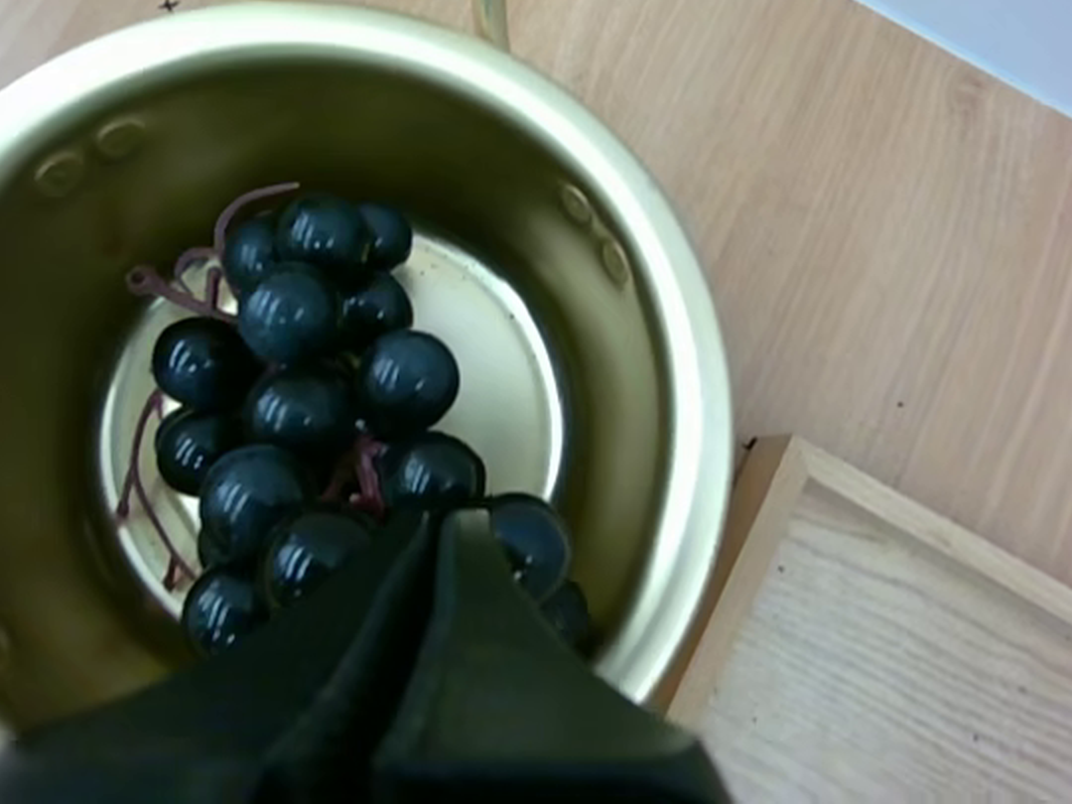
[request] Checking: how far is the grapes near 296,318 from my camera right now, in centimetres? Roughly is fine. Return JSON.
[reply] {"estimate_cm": 15}
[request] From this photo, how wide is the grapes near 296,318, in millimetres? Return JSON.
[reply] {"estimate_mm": 20}
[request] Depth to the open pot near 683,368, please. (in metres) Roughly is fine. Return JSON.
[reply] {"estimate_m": 0.15}
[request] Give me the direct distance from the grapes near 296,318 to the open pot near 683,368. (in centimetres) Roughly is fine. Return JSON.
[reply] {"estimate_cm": 8}
